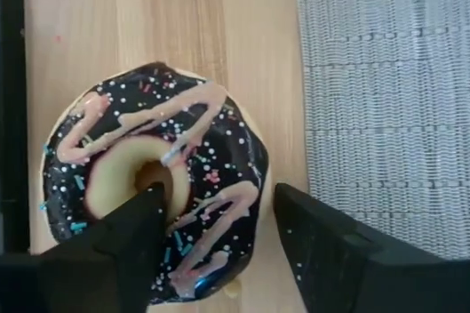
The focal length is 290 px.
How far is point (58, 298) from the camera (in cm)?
4.2
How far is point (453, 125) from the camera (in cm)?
10.2
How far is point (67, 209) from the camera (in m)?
0.101
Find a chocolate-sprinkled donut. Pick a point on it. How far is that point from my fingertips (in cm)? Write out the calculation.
Where the fingertips would meet: at (223, 204), depth ≈ 10.9 cm
Chocolate-sprinkled donut: at (205, 171), depth ≈ 9.4 cm
Ahead = object depth - fingertip depth = 9.4 - 10.9 = -1.5 cm
Right of the fingertips ≈ -0.7 cm
Down from the fingertips ≈ -1.3 cm
Straight-line distance = √(ahead² + right² + down²) = √((-1.5)² + (-0.7)² + (-1.3)²) = 2.1 cm
